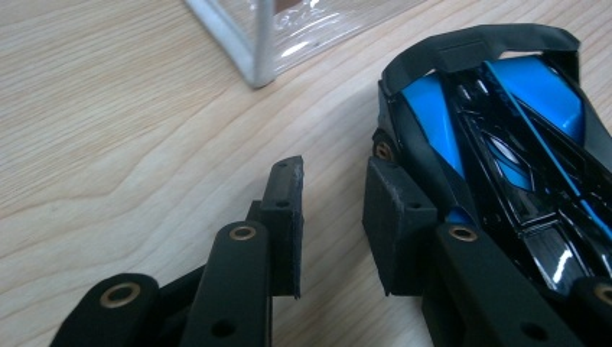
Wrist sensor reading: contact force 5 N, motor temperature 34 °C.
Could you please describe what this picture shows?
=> Two black gripper fingers are open above a light wood-grain surface, with a shiny blue and black toy car on the right and part of a clear container with a whitish edge at the top.
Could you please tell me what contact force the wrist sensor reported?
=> 5 N
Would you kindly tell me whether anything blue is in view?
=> Yes, there is.
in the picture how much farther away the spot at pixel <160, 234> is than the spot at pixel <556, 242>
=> ~3.3 centimetres
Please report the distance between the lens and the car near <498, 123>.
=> ~8.4 centimetres
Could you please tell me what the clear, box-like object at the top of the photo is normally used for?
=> Holding or storing things
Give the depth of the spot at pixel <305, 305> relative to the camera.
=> ~10.0 centimetres
